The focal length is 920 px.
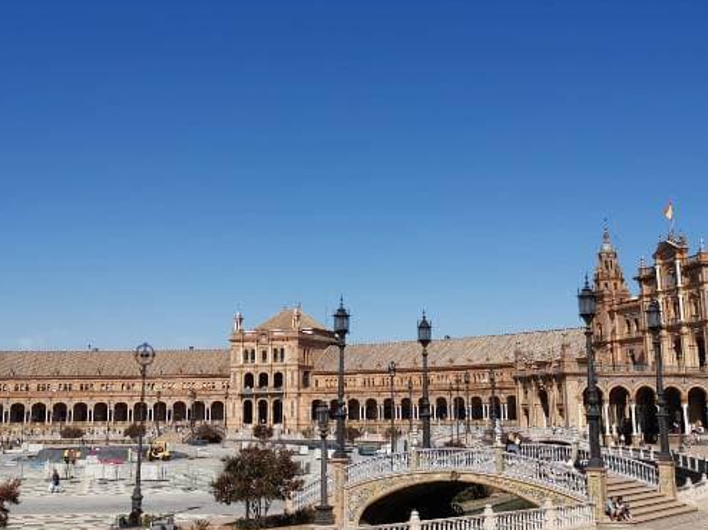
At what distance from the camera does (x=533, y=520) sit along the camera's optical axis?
2541 cm

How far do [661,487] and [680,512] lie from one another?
1.21m

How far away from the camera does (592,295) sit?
2755cm

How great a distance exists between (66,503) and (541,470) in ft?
89.2

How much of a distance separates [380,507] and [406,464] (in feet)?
13.3

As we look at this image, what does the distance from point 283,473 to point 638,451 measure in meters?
16.4

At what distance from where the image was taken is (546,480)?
3005cm

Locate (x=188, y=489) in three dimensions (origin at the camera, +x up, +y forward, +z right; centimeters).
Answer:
(-1302, 5459, -966)

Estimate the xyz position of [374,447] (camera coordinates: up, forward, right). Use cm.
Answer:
(-1574, 8081, 179)

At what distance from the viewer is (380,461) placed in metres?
36.2

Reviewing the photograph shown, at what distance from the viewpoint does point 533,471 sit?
30.7 metres

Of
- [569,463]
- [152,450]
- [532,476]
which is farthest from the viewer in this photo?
[152,450]

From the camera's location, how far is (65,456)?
2917 inches

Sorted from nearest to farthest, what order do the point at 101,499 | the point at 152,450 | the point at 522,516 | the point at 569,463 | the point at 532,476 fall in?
the point at 522,516 → the point at 532,476 → the point at 569,463 → the point at 101,499 → the point at 152,450

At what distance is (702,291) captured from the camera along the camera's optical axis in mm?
79608

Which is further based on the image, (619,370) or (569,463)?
(619,370)

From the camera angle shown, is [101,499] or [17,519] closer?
[17,519]

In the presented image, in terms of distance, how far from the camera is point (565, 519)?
26270 mm

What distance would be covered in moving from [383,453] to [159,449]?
4398cm

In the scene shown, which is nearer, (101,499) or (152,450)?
(101,499)

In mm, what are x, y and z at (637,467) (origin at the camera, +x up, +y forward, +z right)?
(-7198, 33361, 10091)

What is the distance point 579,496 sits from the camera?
28.4m

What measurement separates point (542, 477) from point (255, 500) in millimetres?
11773
